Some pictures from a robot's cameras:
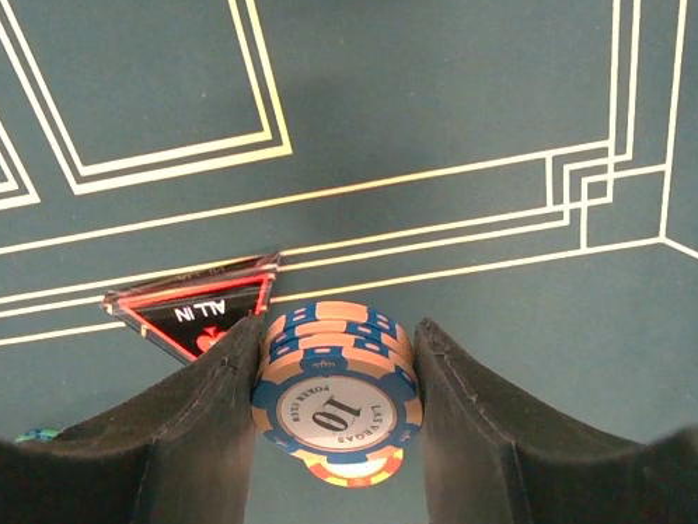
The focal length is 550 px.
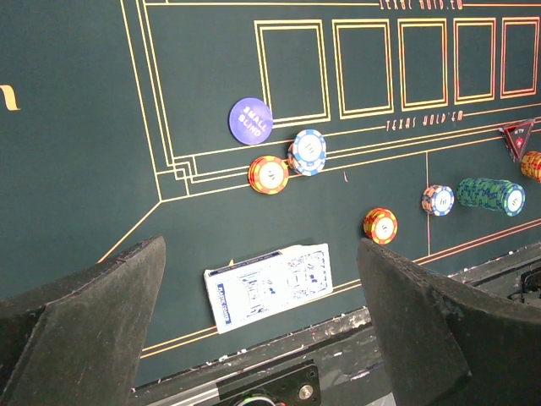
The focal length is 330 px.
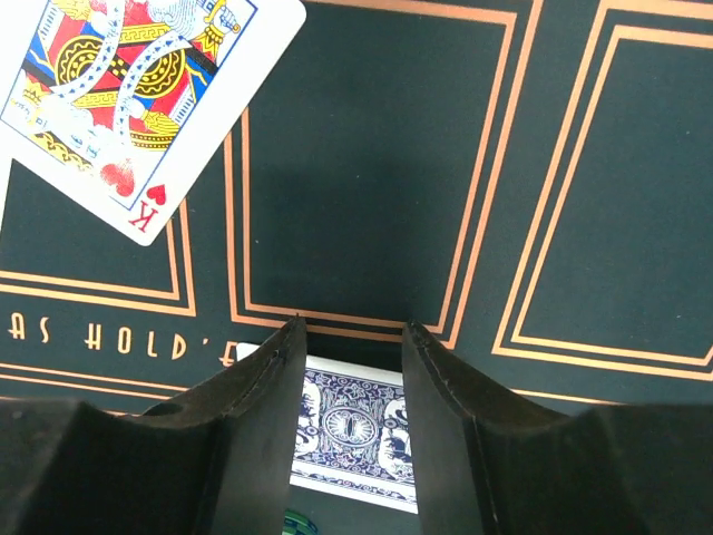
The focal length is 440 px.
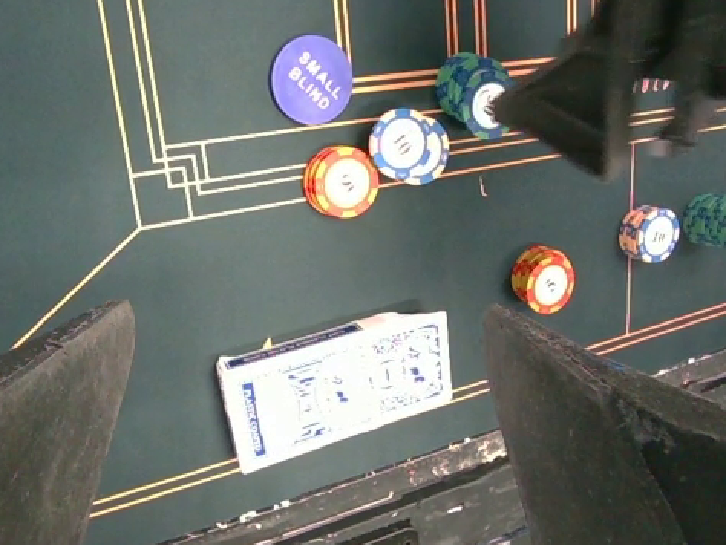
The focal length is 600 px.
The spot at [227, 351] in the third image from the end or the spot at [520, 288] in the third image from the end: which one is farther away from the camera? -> The spot at [520, 288] in the third image from the end
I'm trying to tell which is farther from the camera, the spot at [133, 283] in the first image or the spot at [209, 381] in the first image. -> The spot at [133, 283] in the first image
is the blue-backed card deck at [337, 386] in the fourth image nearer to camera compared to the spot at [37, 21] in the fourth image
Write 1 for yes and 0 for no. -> 0
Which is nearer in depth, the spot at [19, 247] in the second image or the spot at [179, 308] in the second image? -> The spot at [19, 247] in the second image
